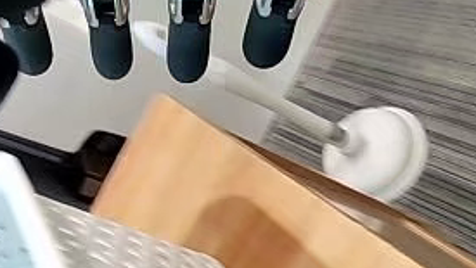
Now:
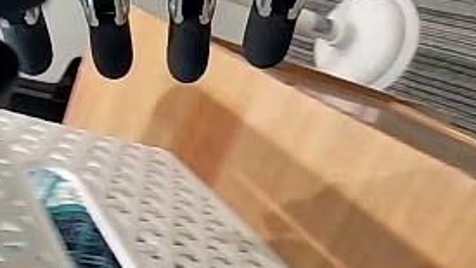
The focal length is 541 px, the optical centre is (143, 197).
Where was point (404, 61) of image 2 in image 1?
[410, 178]
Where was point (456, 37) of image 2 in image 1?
[462, 163]
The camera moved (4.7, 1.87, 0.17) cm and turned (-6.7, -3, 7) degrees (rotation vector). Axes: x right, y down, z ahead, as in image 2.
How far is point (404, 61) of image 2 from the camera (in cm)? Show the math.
In image 1: (410, 178)
Lens distortion: small
Corrected for the turn = (410, 178) rotated by (6.7, 3, -7) degrees = (442, 77)
Disparity in x = 442 - 404 = 38 px
Pixels from centre = 442 - 143 = 299 px
Depth = (focal length * move right - pixels from centre * move ahead) / disparity = (541 * 4.7 - 299 * 0.17) / 38 = (2542.7 - 50.83) / 38 = 2491.87 / 38 = 65.6 cm
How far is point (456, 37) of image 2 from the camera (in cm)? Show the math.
In image 1: (462, 163)
Lens distortion: small
Corrected for the turn = (462, 163) rotated by (6.7, 3, -7) degrees = (497, 54)
Disparity in x = 497 - 456 = 41 px
Pixels from centre = 497 - 143 = 354 px
Depth = (focal length * move right - pixels from centre * move ahead) / disparity = (541 * 4.7 - 354 * 0.17) / 41 = (2542.7 - 60.18) / 41 = 2482.52 / 41 = 60.5 cm
